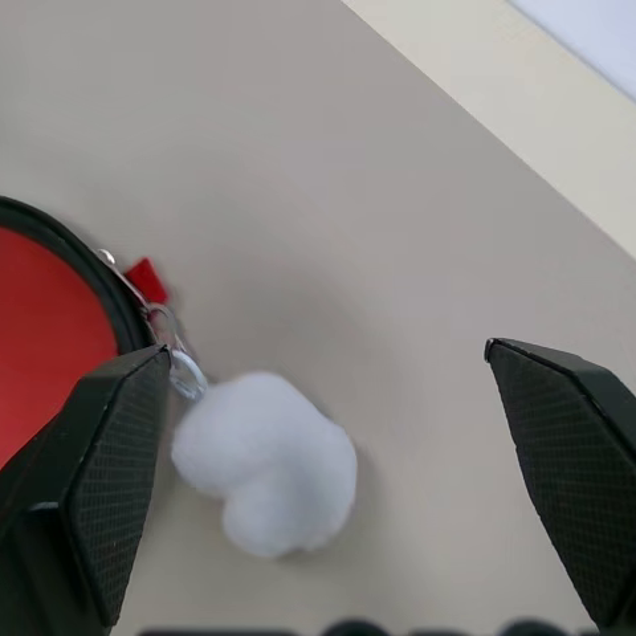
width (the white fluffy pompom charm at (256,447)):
0.07 m
